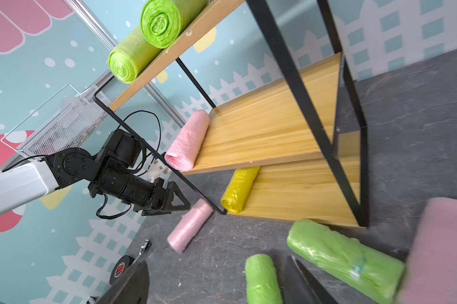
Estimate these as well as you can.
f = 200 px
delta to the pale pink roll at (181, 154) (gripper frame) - 63 mm left, 60 mm down, 277 mm forward.
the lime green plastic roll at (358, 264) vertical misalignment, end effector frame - 127 mm down.
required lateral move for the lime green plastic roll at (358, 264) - Right.
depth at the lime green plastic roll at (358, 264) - 248 mm.
